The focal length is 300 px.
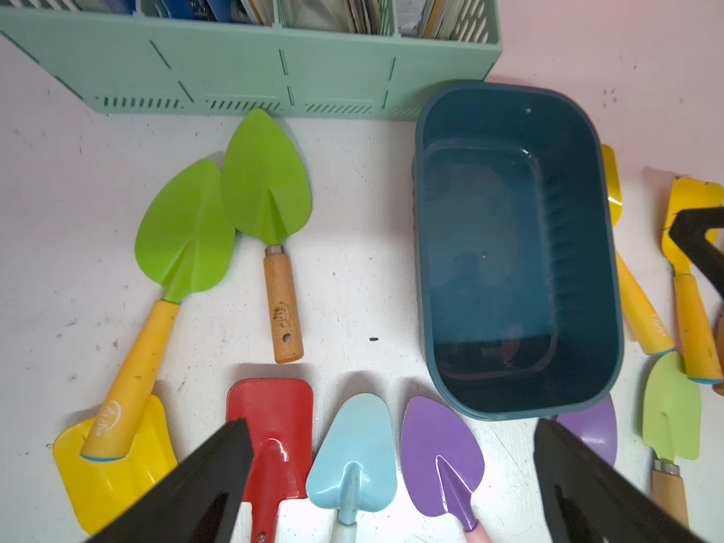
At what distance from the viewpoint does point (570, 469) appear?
0.07 metres

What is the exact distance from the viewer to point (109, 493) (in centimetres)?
23.8

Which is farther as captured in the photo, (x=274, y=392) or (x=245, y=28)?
(x=274, y=392)

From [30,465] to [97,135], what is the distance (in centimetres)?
24.3

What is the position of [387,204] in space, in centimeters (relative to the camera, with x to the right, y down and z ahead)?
(2.5, -6.0, 28.6)

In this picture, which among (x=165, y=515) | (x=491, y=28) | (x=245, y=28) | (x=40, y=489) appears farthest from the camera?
(x=40, y=489)

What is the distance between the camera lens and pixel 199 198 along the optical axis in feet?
0.86

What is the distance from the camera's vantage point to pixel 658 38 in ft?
1.11

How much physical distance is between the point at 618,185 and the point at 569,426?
0.760ft

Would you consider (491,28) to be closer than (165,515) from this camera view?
No

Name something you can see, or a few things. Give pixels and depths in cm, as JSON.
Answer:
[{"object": "red shovel", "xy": [274, 423], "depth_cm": 25.0}]

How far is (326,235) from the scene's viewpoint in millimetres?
280

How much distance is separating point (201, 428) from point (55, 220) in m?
0.20

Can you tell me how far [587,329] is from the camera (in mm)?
250

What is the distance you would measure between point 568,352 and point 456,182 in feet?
0.60

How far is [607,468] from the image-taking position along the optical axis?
6.7 cm

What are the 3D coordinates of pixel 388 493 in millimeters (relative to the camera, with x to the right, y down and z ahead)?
(23, 173, 254)

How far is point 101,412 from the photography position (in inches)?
8.84
